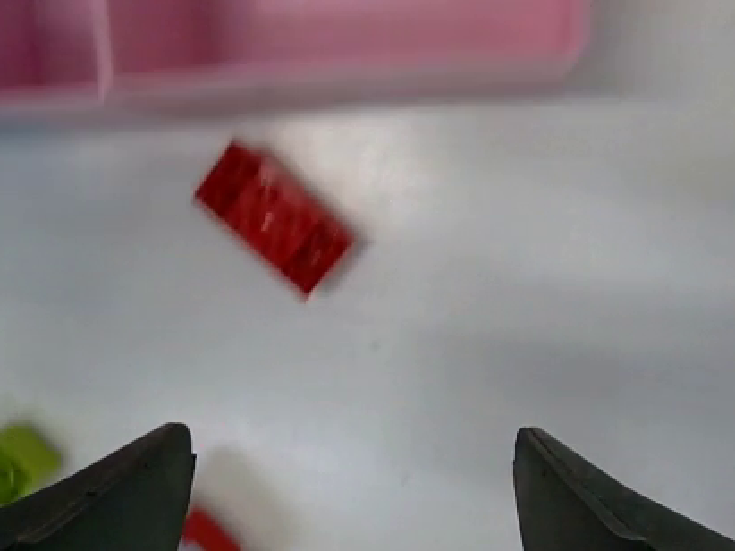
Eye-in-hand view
### If the robot's rightward approach in the camera view was meant to end in line with the red lego at (251, 192), which error did it make, stopped short or overshot?
[1] overshot
[2] stopped short
[1]

### Dragging the red lego at (251, 192) to the left in the image: away from the centre or toward the centre?
[1] toward the centre
[2] away from the centre
[2]

